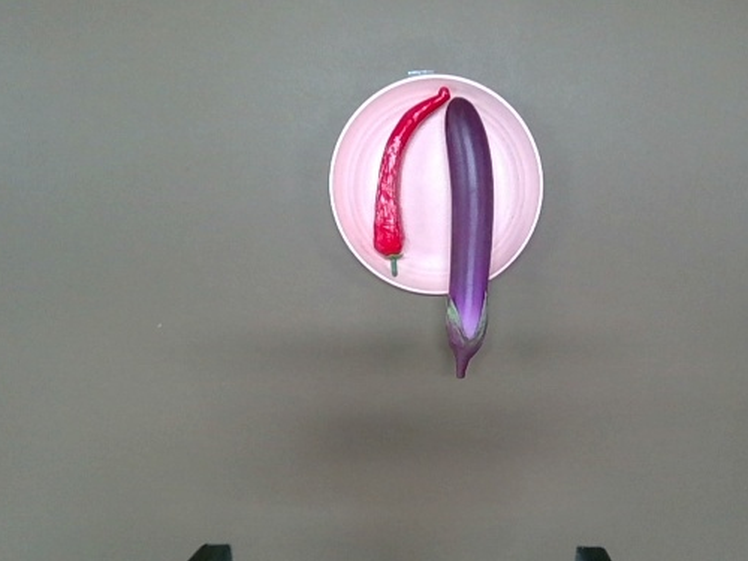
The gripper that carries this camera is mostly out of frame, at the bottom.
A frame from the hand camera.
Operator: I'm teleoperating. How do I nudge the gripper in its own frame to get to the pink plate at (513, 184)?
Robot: Right by 3.0 inches, up by 6.9 inches, forward by 15.9 inches.
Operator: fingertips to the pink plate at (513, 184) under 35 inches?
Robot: Yes.
